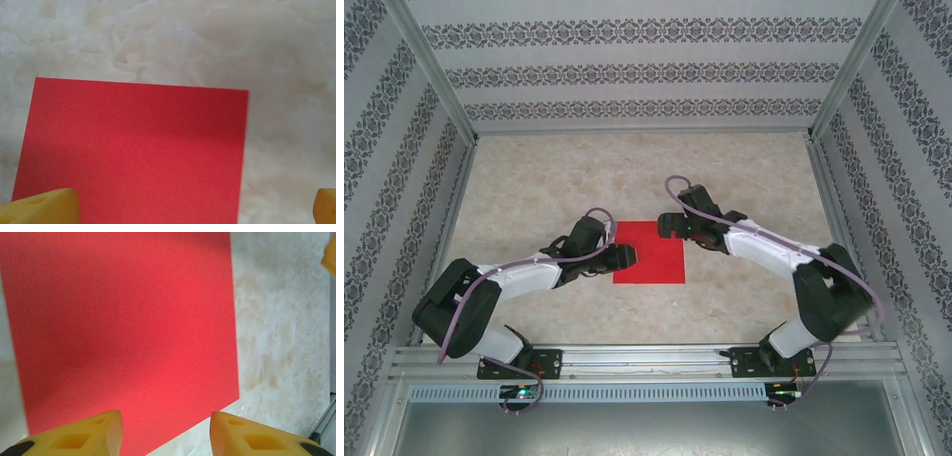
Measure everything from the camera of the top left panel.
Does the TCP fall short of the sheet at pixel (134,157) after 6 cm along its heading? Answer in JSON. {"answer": true}
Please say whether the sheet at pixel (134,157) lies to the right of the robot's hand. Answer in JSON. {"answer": false}
